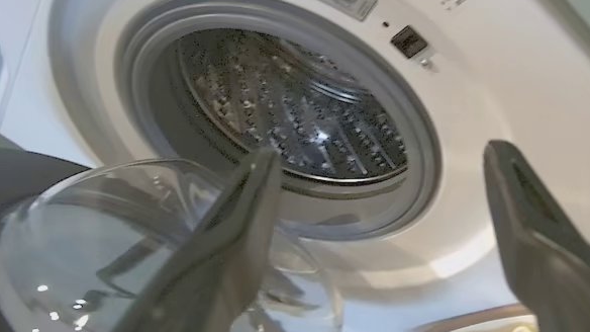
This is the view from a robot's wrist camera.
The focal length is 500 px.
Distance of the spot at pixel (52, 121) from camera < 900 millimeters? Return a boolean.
True
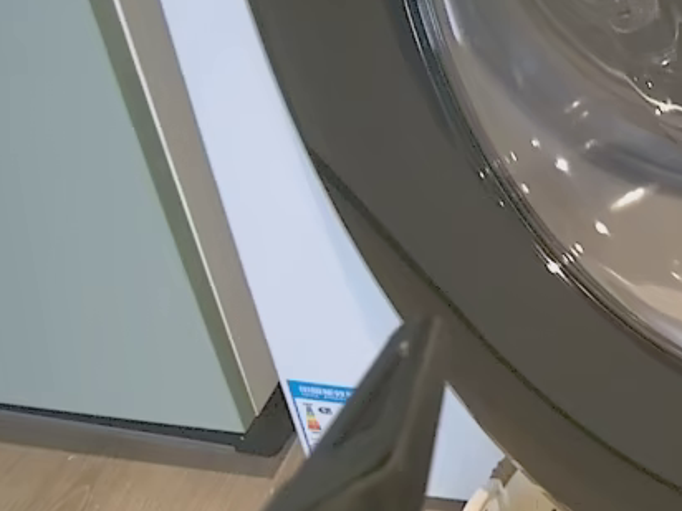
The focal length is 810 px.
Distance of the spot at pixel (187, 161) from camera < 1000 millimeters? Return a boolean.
True
